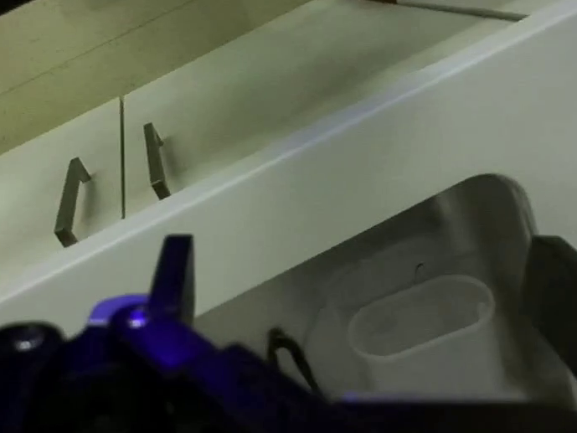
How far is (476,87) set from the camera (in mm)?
546

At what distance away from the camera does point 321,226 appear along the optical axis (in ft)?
1.83

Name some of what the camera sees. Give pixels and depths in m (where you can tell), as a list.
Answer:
- sink [480,217]: 0.693 m
- bench [286,213]: 0.545 m
- clear tub [426,339]

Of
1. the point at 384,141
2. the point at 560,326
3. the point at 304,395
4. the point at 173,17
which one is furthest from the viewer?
the point at 173,17

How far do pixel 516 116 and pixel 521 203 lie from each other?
0.09 m

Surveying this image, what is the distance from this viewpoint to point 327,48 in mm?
899

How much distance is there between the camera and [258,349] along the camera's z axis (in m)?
0.77

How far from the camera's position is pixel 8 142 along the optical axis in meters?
1.31

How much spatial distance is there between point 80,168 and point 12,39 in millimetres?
615

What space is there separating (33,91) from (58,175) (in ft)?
1.63

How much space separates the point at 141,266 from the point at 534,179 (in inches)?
14.60

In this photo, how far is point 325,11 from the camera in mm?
1158

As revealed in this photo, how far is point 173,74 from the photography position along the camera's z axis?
122.3cm

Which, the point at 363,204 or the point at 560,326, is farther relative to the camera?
the point at 363,204

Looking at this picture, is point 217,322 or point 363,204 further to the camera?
point 217,322

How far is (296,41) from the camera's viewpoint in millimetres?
1021

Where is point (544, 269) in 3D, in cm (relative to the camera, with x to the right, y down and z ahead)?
(6.2, 1.3, 15.7)

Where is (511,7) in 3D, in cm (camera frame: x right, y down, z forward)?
(23.9, -22.6, 67.5)
